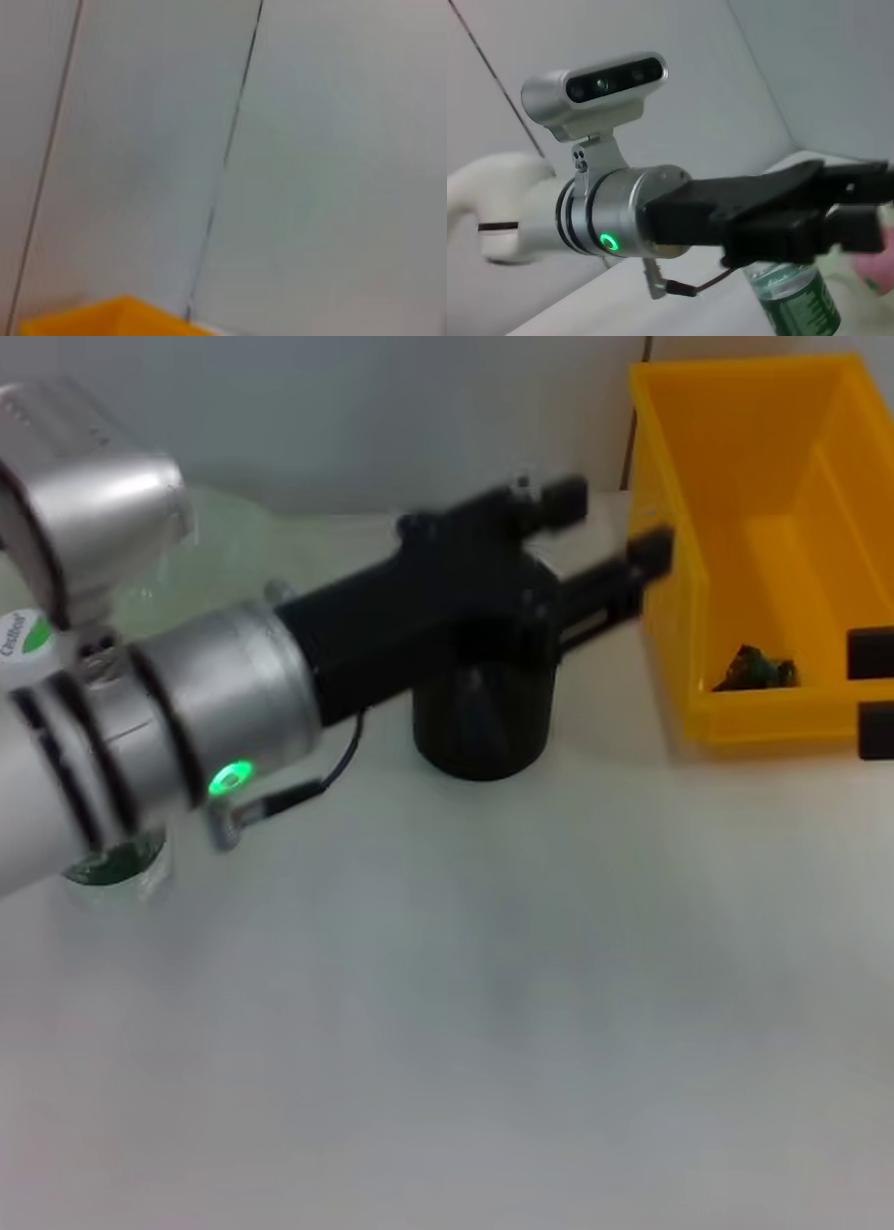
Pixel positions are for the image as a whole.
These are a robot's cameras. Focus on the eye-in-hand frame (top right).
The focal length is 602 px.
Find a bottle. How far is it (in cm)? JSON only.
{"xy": [798, 311], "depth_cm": 50.7}
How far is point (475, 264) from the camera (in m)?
0.878
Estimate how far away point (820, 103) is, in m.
0.910
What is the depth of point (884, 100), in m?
0.762
